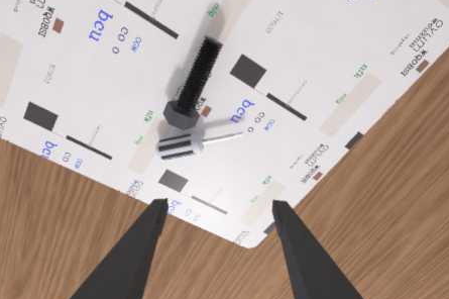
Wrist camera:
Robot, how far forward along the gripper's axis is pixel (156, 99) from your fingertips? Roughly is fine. around 13 cm
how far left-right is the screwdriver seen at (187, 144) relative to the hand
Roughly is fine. left 4 cm
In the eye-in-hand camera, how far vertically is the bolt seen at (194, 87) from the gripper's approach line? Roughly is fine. up 4 cm
